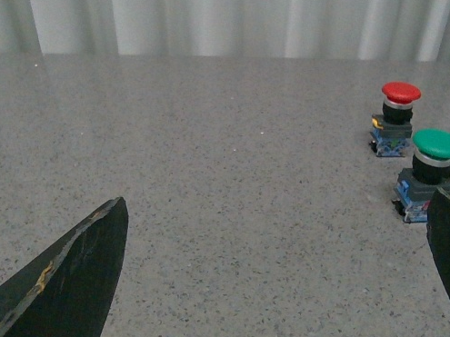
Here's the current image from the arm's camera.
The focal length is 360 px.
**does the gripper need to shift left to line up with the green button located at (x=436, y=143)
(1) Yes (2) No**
(2)

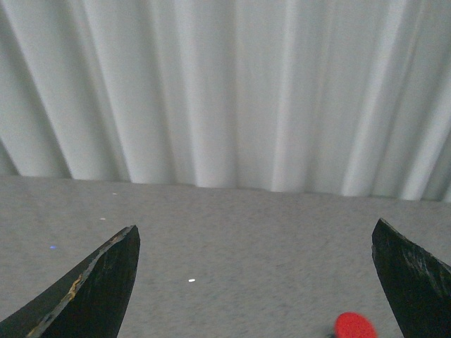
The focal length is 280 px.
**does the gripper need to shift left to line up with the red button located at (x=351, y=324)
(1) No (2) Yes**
(1)

